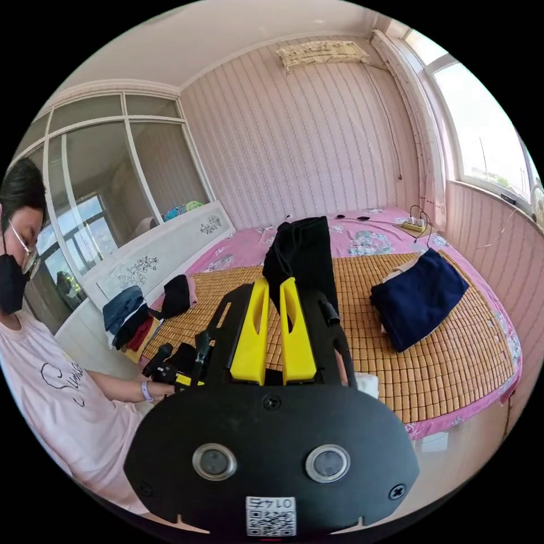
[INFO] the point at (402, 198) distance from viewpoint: 131.4 cm.
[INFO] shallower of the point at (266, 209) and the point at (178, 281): The point at (178, 281).
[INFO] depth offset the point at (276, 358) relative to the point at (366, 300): -8.0 cm.
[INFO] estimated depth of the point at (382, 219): 118.7 cm.
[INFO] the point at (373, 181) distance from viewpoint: 134.4 cm.
